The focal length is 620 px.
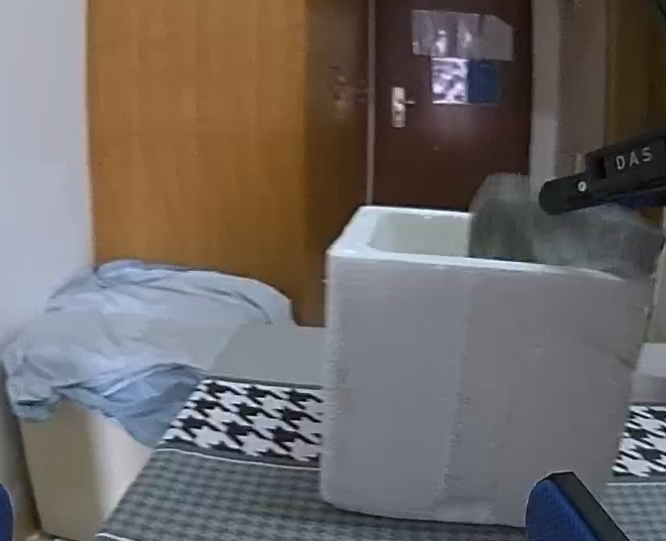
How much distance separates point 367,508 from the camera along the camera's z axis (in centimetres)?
35.7

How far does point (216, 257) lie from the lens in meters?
1.614

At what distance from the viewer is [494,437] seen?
33.2cm

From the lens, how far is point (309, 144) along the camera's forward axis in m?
1.591

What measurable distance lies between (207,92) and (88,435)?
87.9 centimetres

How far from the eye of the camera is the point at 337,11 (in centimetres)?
205.2

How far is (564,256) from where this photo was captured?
315 millimetres

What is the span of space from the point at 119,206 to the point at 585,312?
58.90 inches

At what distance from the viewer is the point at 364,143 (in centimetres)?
361.0

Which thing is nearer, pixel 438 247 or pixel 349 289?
pixel 349 289

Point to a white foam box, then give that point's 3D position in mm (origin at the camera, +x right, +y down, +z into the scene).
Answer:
(465, 390), at (73, 64, 327)

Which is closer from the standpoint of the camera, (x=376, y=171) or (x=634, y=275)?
(x=634, y=275)

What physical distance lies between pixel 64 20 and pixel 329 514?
1448mm

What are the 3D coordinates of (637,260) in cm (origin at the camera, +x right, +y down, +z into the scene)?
(16.2, -0.7, 30.1)

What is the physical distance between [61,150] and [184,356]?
2.177 ft

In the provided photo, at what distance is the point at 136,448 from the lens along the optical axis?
117.4cm

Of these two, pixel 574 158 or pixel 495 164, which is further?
pixel 495 164

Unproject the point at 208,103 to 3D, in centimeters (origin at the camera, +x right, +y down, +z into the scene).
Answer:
(-31.0, -42.6, 150.9)
